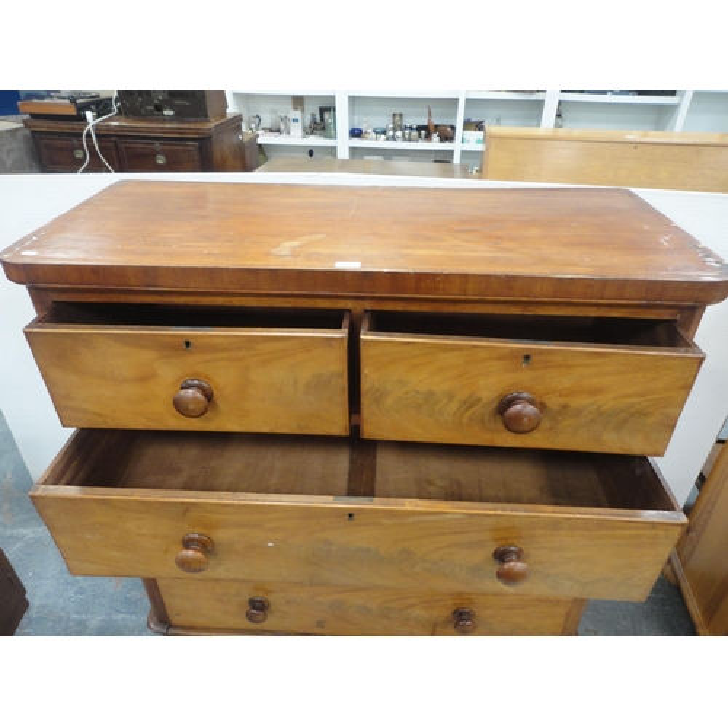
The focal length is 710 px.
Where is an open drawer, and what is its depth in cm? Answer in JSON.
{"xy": [360, 513], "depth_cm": 107.0}
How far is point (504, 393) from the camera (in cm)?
105.0
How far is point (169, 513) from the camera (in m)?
1.090
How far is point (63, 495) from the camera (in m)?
1.084
